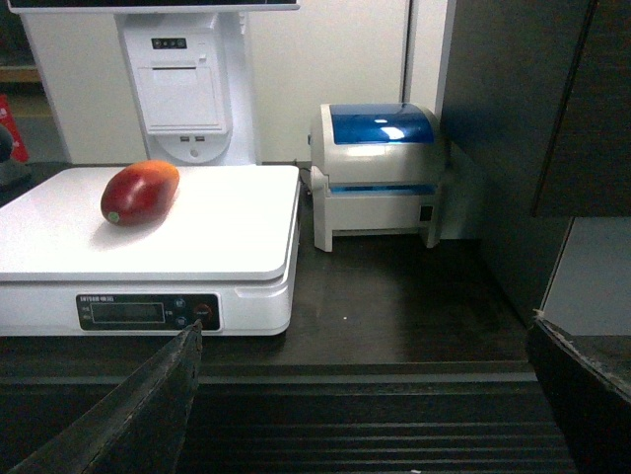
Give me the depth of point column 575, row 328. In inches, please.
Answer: Around 15.4 inches.
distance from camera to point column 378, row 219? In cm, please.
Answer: About 51.6 centimeters.
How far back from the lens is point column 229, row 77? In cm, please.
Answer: Its depth is about 59.5 centimeters.
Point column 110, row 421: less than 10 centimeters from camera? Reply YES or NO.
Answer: YES
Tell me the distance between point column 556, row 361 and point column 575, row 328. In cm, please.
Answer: approx 36.7 centimeters
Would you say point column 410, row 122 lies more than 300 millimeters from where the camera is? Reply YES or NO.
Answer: YES
